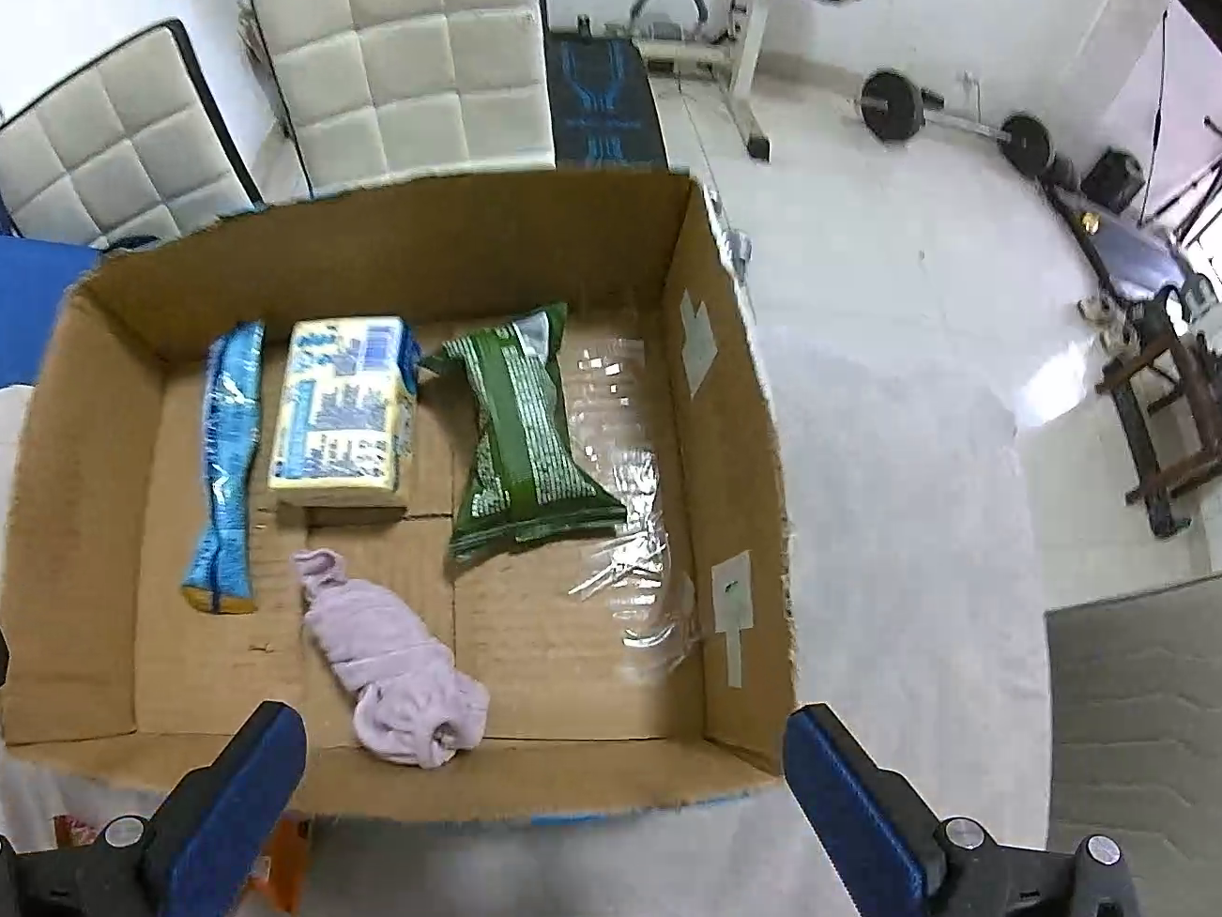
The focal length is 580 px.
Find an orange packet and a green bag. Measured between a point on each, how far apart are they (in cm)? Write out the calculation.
Orange packet: pixel (284, 868), depth ≈ 24.1 cm
Green bag: pixel (524, 432), depth ≈ 25.5 cm
Gap across the image ≈ 24.9 cm
Depth gap = 25.5 − 24.1 = 1.4 cm
Straight-line distance = √(gap across the image² + depth gap²) = √(24.9² + 1.4²) = 24.9 cm
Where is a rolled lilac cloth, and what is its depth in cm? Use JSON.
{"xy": [392, 648], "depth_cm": 24.3}
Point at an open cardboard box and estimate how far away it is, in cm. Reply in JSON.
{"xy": [78, 619], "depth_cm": 23.7}
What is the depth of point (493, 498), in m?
0.260
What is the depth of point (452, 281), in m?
0.290
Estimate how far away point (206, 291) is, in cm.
26.5
